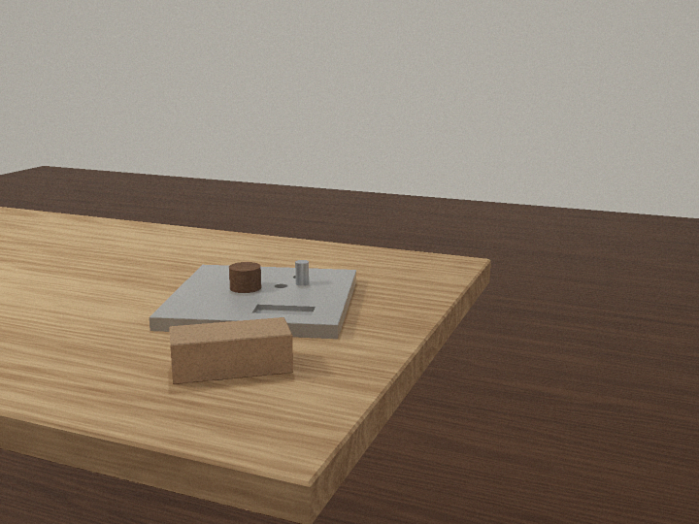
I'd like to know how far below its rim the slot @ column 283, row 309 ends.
roughly 0.5 cm

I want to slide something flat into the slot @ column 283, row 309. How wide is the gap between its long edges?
roughly 2.3 cm

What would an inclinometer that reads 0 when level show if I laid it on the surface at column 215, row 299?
roughly 0 deg

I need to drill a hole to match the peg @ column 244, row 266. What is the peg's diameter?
roughly 3.0 cm

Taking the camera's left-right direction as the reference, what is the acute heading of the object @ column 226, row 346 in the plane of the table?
roughly 14 deg

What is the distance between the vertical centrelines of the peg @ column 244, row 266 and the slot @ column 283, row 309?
roughly 7.4 cm

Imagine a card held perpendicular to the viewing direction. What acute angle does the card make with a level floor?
roughly 74 deg

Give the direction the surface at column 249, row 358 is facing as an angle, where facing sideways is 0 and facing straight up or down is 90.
roughly 0 deg

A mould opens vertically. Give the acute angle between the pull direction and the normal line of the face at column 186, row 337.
roughly 0 deg

